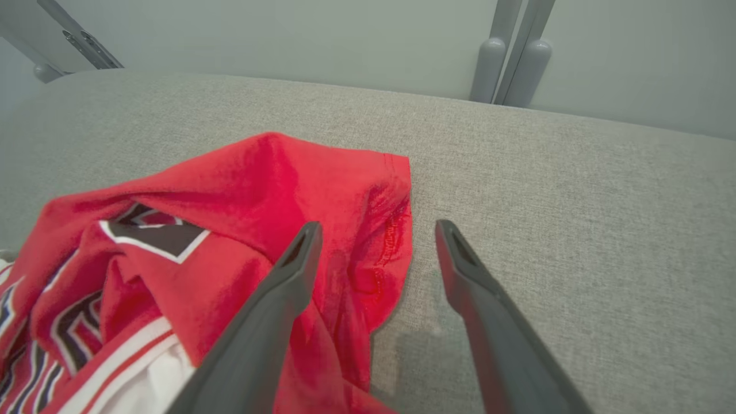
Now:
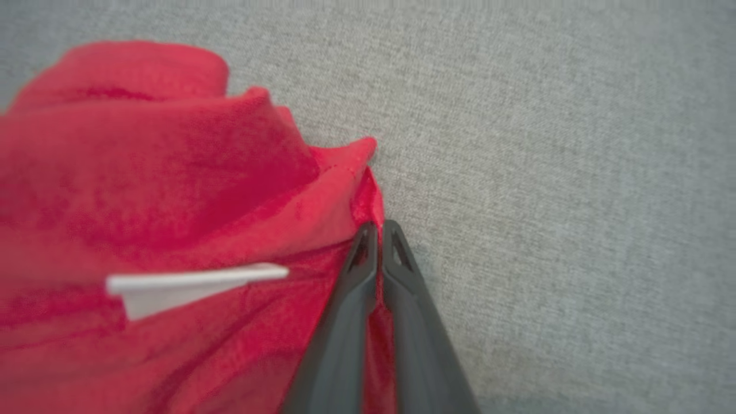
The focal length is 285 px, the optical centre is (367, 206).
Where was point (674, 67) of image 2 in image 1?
out of view
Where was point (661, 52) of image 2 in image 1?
out of view
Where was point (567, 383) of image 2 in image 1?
out of view
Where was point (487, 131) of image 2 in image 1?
out of view
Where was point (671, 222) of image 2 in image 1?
out of view
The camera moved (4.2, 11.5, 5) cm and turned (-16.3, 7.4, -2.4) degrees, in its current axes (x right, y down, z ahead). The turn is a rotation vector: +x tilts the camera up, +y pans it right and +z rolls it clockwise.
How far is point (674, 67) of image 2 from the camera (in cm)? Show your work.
In image 1: out of view, so can't triangulate
Estimated depth ≈ 11.8 cm
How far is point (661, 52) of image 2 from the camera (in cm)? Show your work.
In image 1: out of view, so can't triangulate
Estimated depth ≈ 11.9 cm
